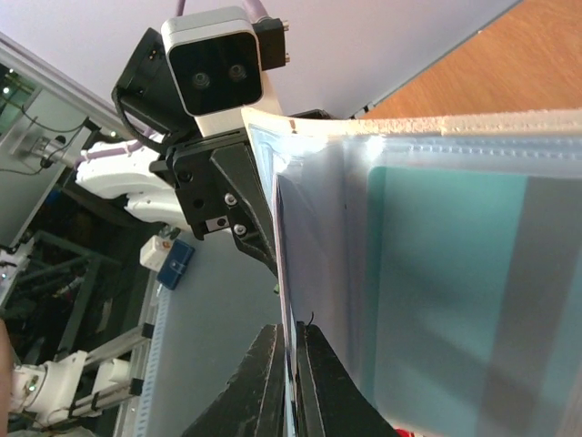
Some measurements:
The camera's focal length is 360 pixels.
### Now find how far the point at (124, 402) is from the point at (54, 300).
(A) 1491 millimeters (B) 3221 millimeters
(B)

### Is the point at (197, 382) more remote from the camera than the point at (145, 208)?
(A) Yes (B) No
(A)

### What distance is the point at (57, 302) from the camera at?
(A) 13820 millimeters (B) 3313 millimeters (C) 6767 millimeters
(B)

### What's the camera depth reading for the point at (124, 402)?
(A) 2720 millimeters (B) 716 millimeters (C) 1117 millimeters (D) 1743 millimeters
(B)

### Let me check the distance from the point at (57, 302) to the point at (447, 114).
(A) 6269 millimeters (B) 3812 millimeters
(B)

